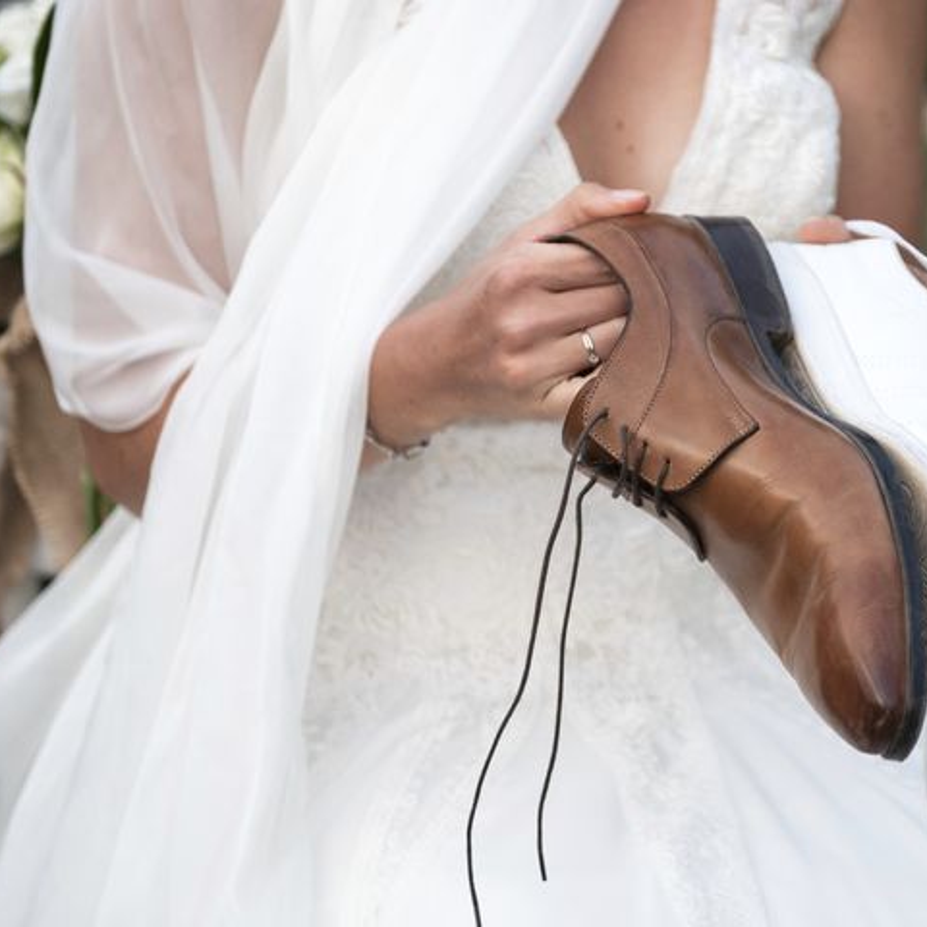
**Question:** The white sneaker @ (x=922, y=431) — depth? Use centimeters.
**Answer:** 124.3 centimeters.

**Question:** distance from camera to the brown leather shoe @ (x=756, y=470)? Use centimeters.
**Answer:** 122.3 centimeters.

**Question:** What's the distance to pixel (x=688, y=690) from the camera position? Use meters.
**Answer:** 1.471 meters.

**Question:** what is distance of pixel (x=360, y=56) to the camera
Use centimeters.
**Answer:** 139.8 centimeters.

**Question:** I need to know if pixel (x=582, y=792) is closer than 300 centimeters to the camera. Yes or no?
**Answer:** Yes.

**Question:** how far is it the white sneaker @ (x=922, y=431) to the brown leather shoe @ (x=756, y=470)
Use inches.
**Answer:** 3.4 inches.

